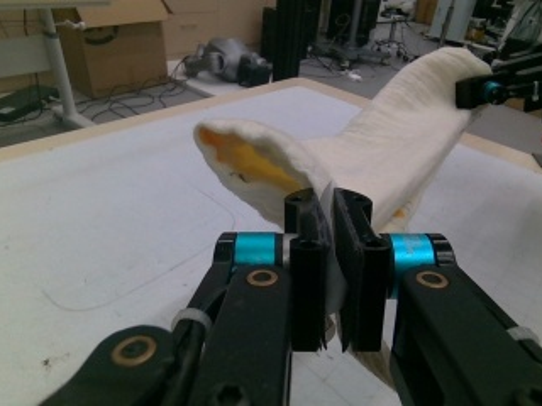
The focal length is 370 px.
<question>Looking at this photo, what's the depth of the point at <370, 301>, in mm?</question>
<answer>80 mm</answer>
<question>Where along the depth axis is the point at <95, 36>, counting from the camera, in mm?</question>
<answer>2082 mm</answer>
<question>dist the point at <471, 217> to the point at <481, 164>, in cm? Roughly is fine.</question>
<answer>13 cm</answer>
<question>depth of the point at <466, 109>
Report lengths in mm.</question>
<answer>295 mm</answer>
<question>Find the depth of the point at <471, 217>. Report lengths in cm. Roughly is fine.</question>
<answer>34 cm</answer>
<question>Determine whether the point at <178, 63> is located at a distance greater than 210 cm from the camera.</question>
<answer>yes</answer>
